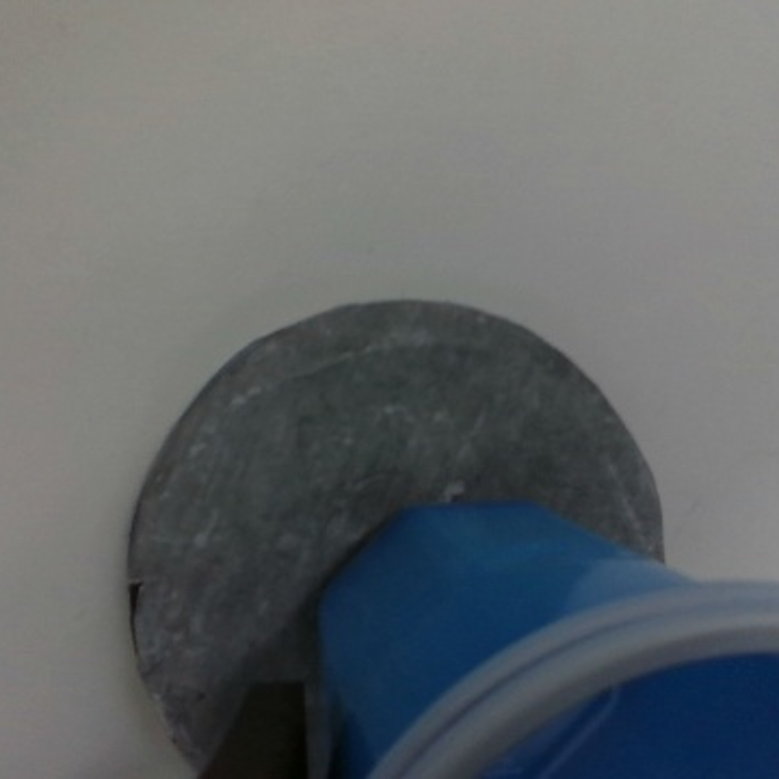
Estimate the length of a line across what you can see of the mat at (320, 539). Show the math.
Real size ≈ 8.6 cm
Endpoints: (135, 657), (582, 372)
Size in pixels = √((582 - 135)² + (657 - 372)²) = 530 px
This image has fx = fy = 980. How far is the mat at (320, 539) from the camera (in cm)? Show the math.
Depth = focal length × real size / size in pixels = 980 × 8.6 / 530 = 15.9 cm
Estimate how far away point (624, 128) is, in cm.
16.3
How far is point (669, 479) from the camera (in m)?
0.170
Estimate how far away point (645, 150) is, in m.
0.164
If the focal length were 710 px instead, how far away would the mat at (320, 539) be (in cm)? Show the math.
Depth = focal length × real size / size in pixels = 710 × 8.6 / 530 = 11.5 cm
